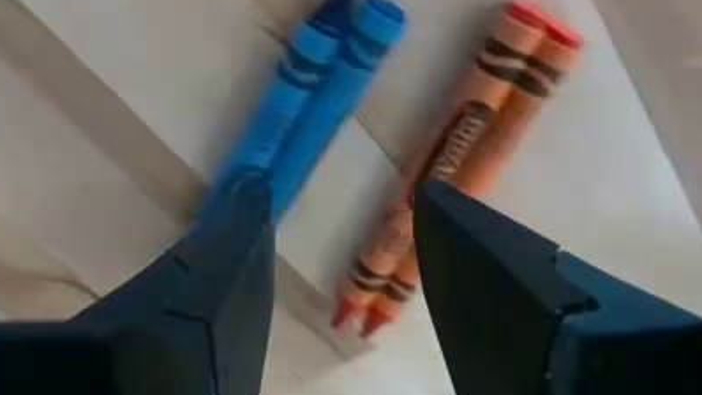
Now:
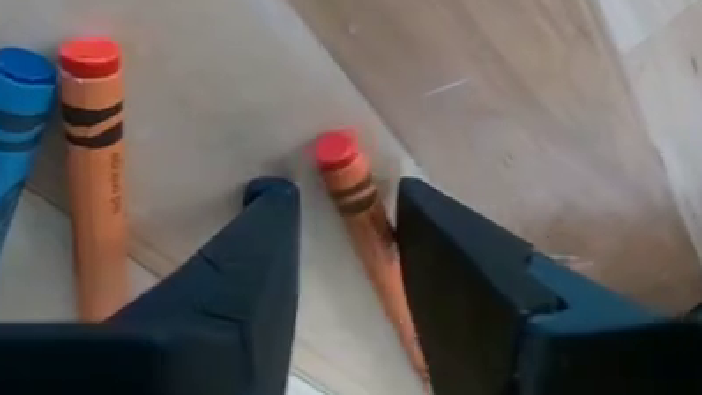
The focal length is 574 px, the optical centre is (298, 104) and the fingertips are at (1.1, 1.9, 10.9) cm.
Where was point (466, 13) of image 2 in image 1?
out of view
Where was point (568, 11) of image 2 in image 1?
out of view
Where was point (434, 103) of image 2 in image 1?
[682, 73]
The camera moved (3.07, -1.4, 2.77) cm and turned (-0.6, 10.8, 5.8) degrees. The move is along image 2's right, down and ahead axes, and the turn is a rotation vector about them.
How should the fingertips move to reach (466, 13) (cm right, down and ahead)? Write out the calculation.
In image 1: out of view, so can't triangulate
Depth by eye ≈ 9.4 cm
Right of the camera = (x - centre x) * depth / focal length = (466 - 298) * 9.4 / 574 = 2.8 cm
Down from the camera = (y - centre y) * depth / focal length = (13 - 104) * 9.4 / 574 = -1.5 cm
From the fingertips = (right, down, depth) - fingertips = (2.8, -1.5, 9.4) - (1.1, 1.9, 10.9) = (1.7, -3.4, -1.5) cm
Between the fingers? no
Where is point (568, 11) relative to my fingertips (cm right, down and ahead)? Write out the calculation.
In image 1: out of view, so can't triangulate
Depth by eye ≈ 9.9 cm
Right of the camera = (x - centre x) * depth / focal length = (568 - 298) * 9.9 / 574 = 4.7 cm
Down from the camera = (y - centre y) * depth / focal length = (11 - 104) * 9.9 / 574 = -1.6 cm
From the fingertips = (right, down, depth) - fingertips = (4.7, -1.6, 9.9) - (1.1, 1.9, 10.9) = (3.6, -3.5, -1.0) cm
Between the fingers? no
